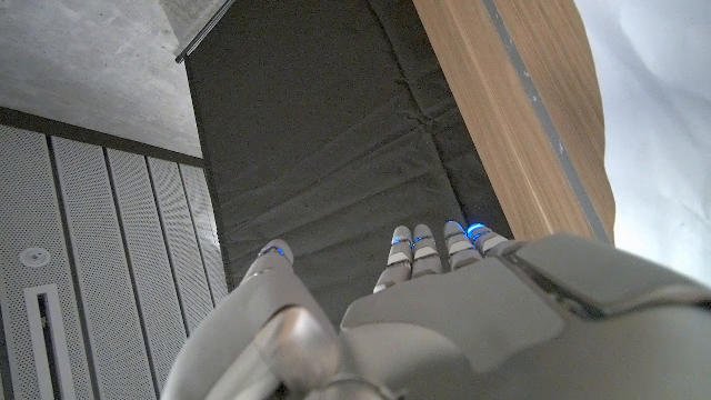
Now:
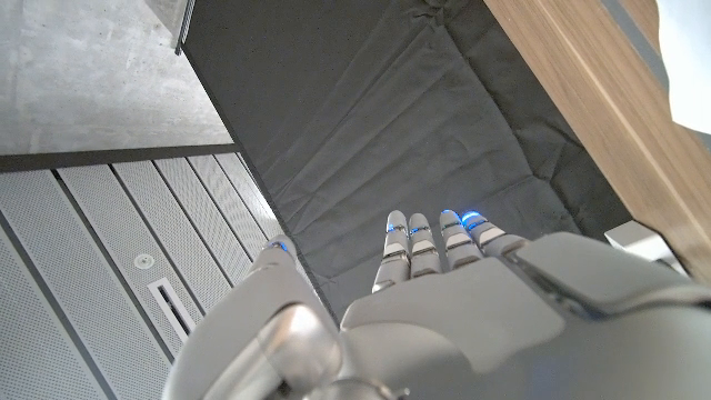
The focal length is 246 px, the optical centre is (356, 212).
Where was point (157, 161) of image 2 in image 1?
[109, 150]
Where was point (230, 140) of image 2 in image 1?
[201, 156]
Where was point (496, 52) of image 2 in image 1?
[469, 171]
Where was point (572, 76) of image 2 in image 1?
[532, 220]
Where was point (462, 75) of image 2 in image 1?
[439, 179]
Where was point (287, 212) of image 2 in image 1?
[234, 251]
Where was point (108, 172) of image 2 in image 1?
[41, 144]
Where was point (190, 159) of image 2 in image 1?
[149, 160]
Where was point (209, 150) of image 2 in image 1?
[174, 157]
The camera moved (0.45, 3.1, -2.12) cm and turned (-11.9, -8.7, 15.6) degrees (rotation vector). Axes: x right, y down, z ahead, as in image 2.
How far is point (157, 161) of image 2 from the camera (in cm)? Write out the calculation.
Match in image 1: (109, 150)
Lens distortion: small
Without the rotation = (109, 150) rotated by (11.9, 8.7, -15.6) degrees = (153, 165)
Shift in x = 153 - 157 = -4 px, too small to triangulate
Depth by eye ~ 147.9 cm
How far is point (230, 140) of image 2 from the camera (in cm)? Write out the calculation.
Match in image 1: (201, 156)
Lens distortion: small
Without the rotation = (201, 156) rotated by (11.9, 8.7, -15.6) degrees = (227, 146)
Shift in y = 146 - 140 = 6 px, too small to triangulate
Depth by eye ~ 192.3 cm
